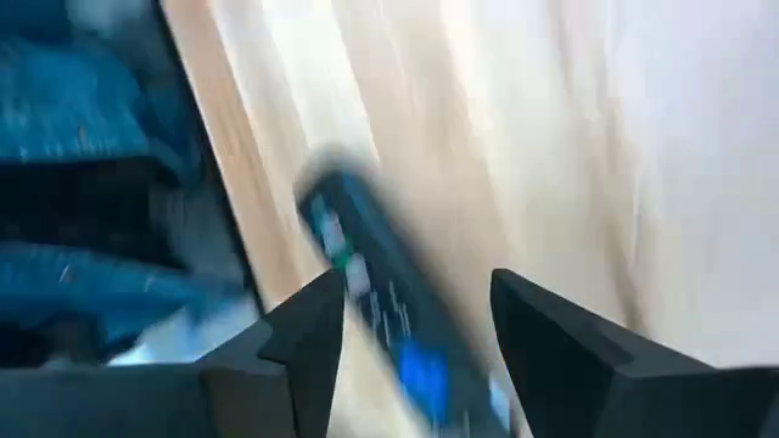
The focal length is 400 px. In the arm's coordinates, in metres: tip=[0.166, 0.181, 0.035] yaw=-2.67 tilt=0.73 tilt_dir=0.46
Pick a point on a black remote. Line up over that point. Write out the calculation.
Black remote: pixel (384, 309)
Spot straight below the gripper: (506, 238)
Offset right in the image ≈ -0.047 m
Offset up in the image ≈ -0.043 m
Image right, in the arm's axes = (cos(yaw), sin(yaw)) = (cos(-2.67), sin(-2.67)) = (-0.891, -0.454)
Image up, in the arm's axes = (-sin(yaw), cos(yaw)) = (0.454, -0.891)
Move = offset right × image right + offset up × image up = -0.047 × (-0.891, -0.454) + (-0.043) × (0.454, -0.891) = (0.022, 0.060) m
Goal = tip + move = (0.166, 0.181) + (0.022, 0.060) = (0.188, 0.241) m
Distance to move = √(0.022² + 0.060²) = 0.064 m
Already lined up (within 0.02 m)? 0.064 ≥ 0.02, so no
